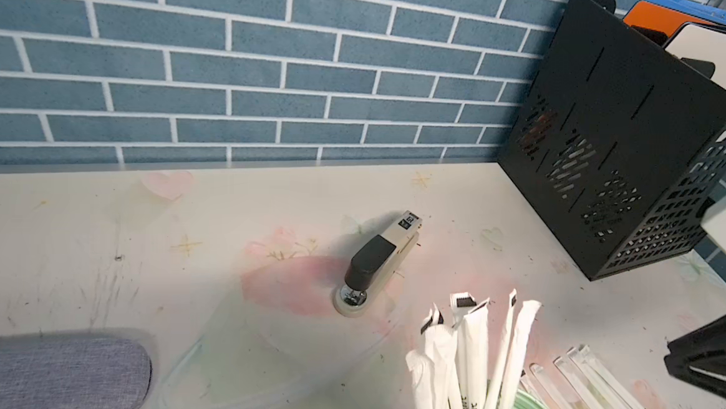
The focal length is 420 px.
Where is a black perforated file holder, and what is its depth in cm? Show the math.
Position in the image: (627, 139)
Opposite edges: (567, 250), (669, 54)
Size in the image = sqrt((669 - 567)^2 + (250 - 54)^2) = 221 px
Physical size ≈ 26.7 cm
Distance from the camera = focal length * physical size / size in the image = 420 * 26.7 / 221 = 50.7 cm
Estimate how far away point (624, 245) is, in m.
0.533
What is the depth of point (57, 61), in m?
0.416
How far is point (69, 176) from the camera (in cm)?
45.4
